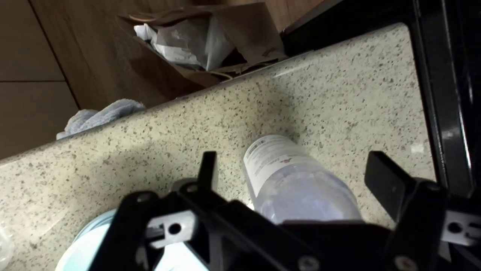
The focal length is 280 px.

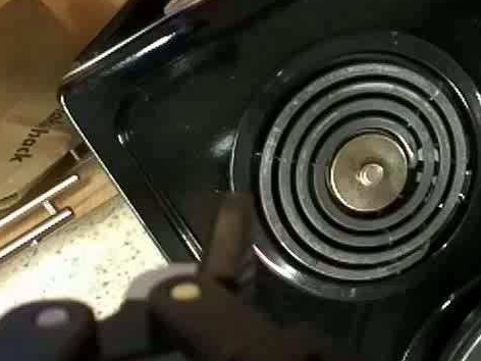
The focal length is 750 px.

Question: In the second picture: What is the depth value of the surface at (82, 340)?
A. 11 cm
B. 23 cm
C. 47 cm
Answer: A

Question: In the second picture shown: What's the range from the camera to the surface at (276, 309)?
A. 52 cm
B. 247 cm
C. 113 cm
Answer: A

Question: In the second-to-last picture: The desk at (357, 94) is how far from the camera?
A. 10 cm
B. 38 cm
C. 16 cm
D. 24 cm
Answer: B

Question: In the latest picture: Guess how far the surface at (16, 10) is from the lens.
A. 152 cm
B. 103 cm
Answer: B

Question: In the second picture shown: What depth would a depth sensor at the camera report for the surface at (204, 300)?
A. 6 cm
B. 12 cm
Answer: B

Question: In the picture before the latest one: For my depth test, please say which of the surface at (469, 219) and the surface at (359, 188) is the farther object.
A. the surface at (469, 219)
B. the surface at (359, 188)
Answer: B

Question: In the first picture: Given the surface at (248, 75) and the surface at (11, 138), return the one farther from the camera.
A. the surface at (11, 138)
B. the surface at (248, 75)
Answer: A

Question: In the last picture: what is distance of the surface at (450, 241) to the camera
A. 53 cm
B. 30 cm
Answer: A

